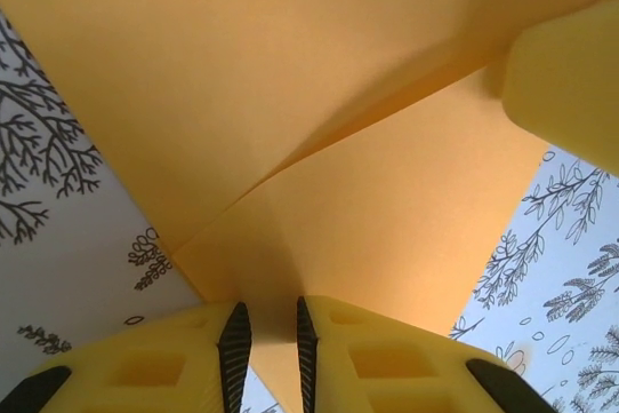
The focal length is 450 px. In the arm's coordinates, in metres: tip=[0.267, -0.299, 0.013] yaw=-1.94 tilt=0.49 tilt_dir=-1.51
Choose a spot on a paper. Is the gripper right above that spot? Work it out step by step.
Paper: at (267, 48)
Going straight down, the gripper lands at: (268, 314)
Error right in the picture ≈ 0.000 m
Error up in the picture ≈ 0.055 m
Picture right, in the arm's axes = (cos(yaw), sin(yaw)) = (cos(-1.94), sin(-1.94)) = (-0.361, -0.933)
Picture up, in the arm's axes = (-sin(yaw), cos(yaw)) = (0.933, -0.361)
Move = error right × picture right + error up × picture up = 0.000 × (-0.361, -0.933) + 0.055 × (0.933, -0.361) = (0.051, -0.020) m
Target = tip + move = (0.267, -0.299) + (0.051, -0.020) = (0.318, -0.319) m
Length of the move = √(0.051² + (-0.020)²) = 0.055 m
Lined up (within 0.02 m)? 0.055 ≥ 0.02, so no
